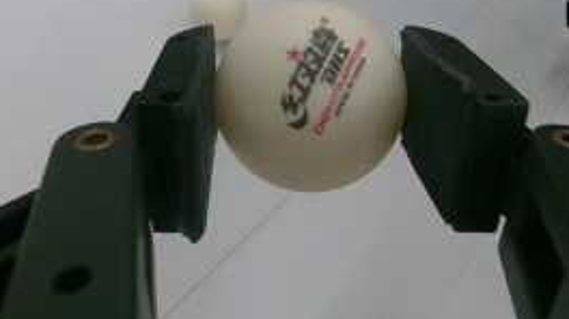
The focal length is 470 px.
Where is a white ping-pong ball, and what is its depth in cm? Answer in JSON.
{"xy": [311, 76], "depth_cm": 10.0}
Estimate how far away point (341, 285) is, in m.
0.22
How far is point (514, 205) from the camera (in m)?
0.08
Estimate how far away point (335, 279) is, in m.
0.22
